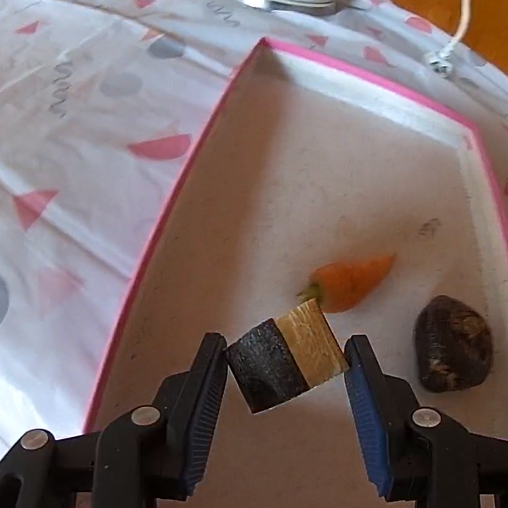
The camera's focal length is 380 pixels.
Seen from the camera, does reaching the small orange carrot at 352,282 from its right put the hand between the dark lumpy round fruit at 452,353 and the small orange carrot at 352,282? Answer: Yes.
If you nudge a selection box from the dark lumpy round fruit at 452,353 to the small orange carrot at 352,282 on this image using arrow keys, do you press left or right? Answer: Left.
If you guide a person facing the camera toward the shallow pink-rimmed tray at 170,210 by clock directions, with 12 straight ahead, is it closer to 9 o'clock or 3 o'clock? Answer: 3 o'clock.
To push the shallow pink-rimmed tray at 170,210 off the farther of the photo's left and right edges, which side of it do I poke, right or left? Answer: Left.
